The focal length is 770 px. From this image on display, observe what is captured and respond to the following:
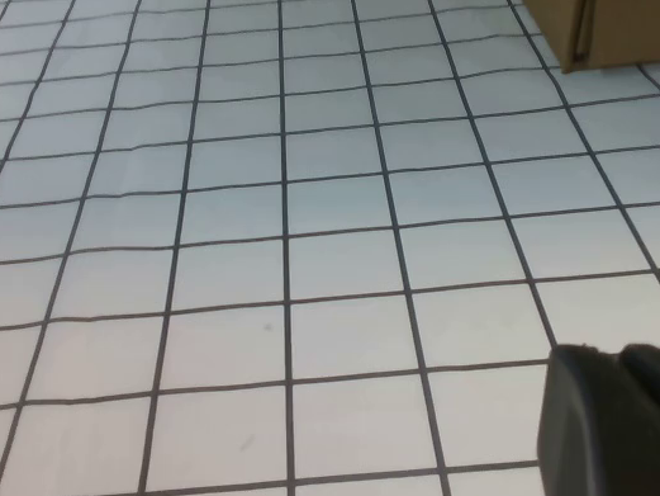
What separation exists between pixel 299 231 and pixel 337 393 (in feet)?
0.28

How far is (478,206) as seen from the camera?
0.33m

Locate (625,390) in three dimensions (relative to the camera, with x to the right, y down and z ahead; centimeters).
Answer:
(3.8, 1.8, 10.1)

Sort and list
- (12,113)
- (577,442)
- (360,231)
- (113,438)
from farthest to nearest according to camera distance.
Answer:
1. (12,113)
2. (360,231)
3. (113,438)
4. (577,442)

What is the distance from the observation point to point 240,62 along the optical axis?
17.06 inches

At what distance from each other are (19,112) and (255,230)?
0.17 metres

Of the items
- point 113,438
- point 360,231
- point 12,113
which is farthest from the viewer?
point 12,113

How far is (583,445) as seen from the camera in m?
0.09

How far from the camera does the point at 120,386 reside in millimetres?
270

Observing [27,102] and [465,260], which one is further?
[27,102]

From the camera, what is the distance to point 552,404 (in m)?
0.11

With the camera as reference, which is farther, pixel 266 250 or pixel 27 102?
pixel 27 102

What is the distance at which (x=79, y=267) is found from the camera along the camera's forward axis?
31.7 cm

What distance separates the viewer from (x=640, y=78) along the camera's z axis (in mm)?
390

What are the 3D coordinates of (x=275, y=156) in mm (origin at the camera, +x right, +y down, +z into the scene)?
(-26, -43, 364)

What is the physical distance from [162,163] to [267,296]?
10.7 cm

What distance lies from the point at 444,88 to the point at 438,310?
155 millimetres

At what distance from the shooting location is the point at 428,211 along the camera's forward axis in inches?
12.89

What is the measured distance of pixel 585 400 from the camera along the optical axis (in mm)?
98

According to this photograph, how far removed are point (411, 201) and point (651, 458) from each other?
0.25 m

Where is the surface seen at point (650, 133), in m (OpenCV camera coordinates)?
(0.146, -0.052, 0.356)

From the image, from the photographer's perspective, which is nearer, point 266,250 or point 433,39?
point 266,250

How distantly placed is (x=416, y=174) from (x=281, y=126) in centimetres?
7.8
